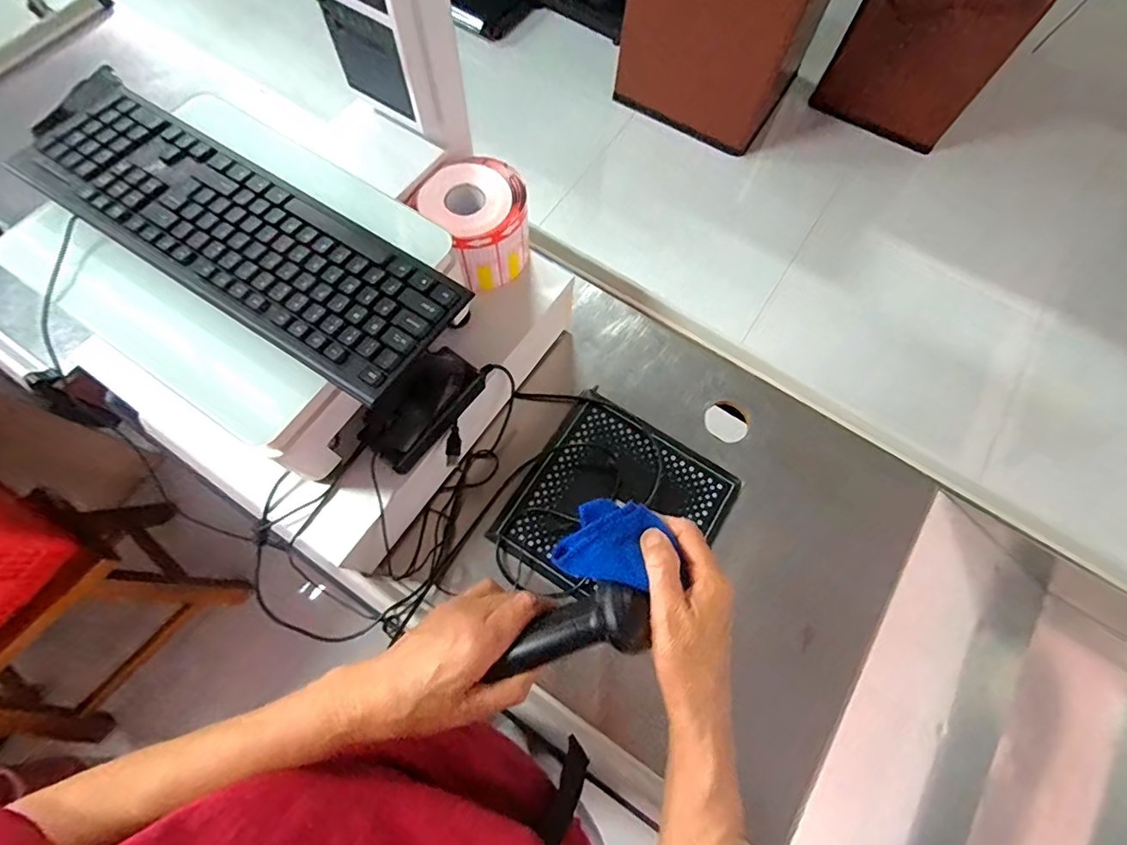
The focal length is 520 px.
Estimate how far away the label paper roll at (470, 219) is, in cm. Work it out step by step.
Opposite edges: (442, 165), (520, 274)
Actual size: about 15.6 cm
Size in pixels = sqrt((520 - 442)^2 + (274 - 165)^2) = 134 px
Depth = focal length * actual size / size in pixels = 520 * 15.6 / 134 = 60.5 cm
